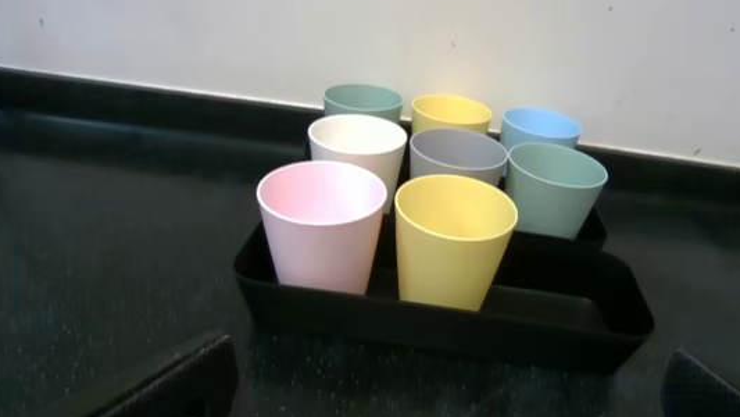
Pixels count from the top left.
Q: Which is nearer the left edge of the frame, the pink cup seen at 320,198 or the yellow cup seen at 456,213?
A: the pink cup
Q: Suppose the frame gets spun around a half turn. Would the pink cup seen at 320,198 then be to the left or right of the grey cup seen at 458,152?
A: right
